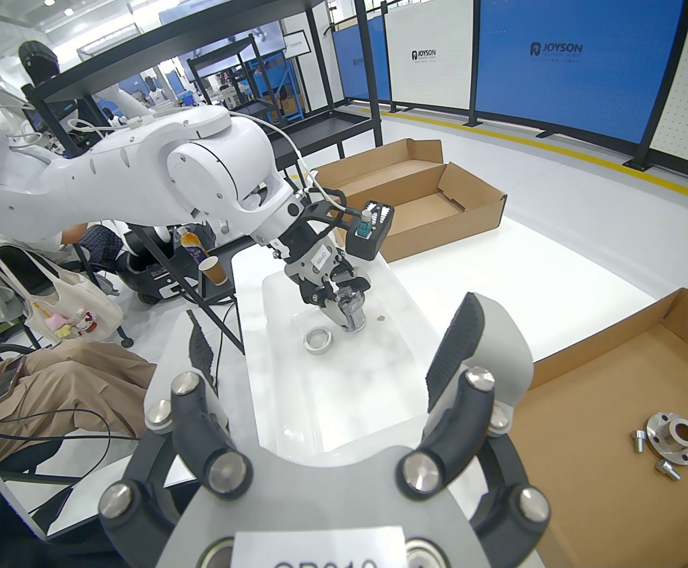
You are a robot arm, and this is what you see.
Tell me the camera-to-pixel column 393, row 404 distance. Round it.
Approx. 13 inches.
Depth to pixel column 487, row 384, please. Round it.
Approx. 3 inches.
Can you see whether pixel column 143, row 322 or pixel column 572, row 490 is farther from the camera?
Pixel column 143, row 322.
